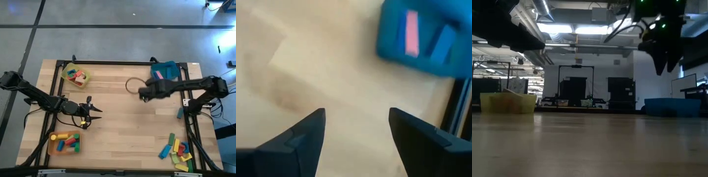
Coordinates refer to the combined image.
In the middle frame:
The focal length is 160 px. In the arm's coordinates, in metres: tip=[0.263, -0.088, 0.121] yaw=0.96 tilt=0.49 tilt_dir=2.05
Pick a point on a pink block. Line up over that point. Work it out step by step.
Pink block: pixel (412, 32)
Going straight down, the gripper lands at: (331, 107)
Gap right in the picture ≈ 0.116 m
Gap up in the picture ≈ 0.114 m
Picture right, in the arm's axes = (cos(yaw), sin(yaw)) = (cos(0.96), sin(0.96)) = (0.574, 0.819)
Picture up, in the arm's axes = (-sin(yaw), cos(yaw)) = (-0.819, 0.574)
Move = gap right × picture right + gap up × picture up = 0.116 × (0.574, 0.819) + 0.114 × (-0.819, 0.574) = (-0.027, 0.160) m
Goal = tip + move = (0.263, -0.088) + (-0.027, 0.160) = (0.236, 0.072) m
Length of the move = √((-0.027)² + 0.160²) = 0.162 m
Lined up before the move (within 0.02 m)? 0.162 ≥ 0.02, so no
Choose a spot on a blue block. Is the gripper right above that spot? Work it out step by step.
Blue block: pixel (439, 42)
Going straight down, the gripper lands at: (331, 107)
Gap right in the picture ≈ 0.198 m
Gap up in the picture ≈ 0.119 m
Picture right, in the arm's axes = (cos(yaw), sin(yaw)) = (cos(0.96), sin(0.96)) = (0.574, 0.819)
Picture up, in the arm's axes = (-sin(yaw), cos(yaw)) = (-0.819, 0.574)
Move = gap right × picture right + gap up × picture up = 0.198 × (0.574, 0.819) + 0.119 × (-0.819, 0.574) = (0.016, 0.230) m
Goal = tip + move = (0.263, -0.088) + (0.016, 0.230) = (0.279, 0.142) m
Length of the move = √(0.016² + 0.230²) = 0.231 m
Lined up (within 0.02 m)? 0.231 ≥ 0.02, so no
